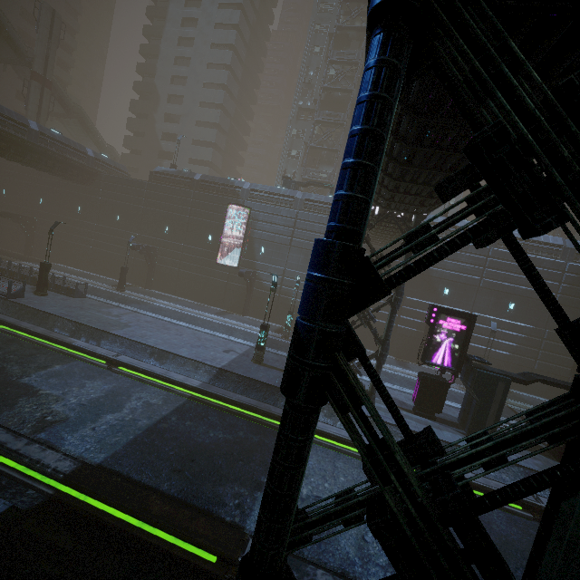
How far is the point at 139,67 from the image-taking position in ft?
160

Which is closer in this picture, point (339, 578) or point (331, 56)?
point (339, 578)

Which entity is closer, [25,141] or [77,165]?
[25,141]

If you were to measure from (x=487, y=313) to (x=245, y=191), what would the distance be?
86.6 ft

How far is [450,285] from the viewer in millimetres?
26906

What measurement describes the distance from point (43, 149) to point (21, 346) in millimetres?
23544

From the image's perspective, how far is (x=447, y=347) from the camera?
15.5 metres

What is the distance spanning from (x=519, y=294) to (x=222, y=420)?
26986mm

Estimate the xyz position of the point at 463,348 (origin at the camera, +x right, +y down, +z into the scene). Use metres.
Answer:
(9.15, 3.08, 15.29)

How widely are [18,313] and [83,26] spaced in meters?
88.8

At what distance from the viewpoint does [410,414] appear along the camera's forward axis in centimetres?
1572

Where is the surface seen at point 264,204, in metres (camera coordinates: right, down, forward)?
(-2.70, -8.96, 30.33)

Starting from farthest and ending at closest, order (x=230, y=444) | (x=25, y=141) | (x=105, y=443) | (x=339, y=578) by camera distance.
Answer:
(x=25, y=141) > (x=230, y=444) > (x=105, y=443) > (x=339, y=578)

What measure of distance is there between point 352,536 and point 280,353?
12833mm

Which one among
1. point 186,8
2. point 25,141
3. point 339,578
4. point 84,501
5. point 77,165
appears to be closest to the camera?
point 339,578

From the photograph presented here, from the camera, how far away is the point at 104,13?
76688 mm

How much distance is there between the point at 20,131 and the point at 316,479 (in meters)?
36.2

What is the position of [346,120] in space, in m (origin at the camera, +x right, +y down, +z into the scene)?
(7.65, -22.94, 39.16)

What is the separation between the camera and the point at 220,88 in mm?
46688

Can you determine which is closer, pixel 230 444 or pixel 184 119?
pixel 230 444

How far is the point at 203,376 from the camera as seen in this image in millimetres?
15914

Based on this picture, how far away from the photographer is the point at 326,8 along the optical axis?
42.1m

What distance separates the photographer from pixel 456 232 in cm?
275
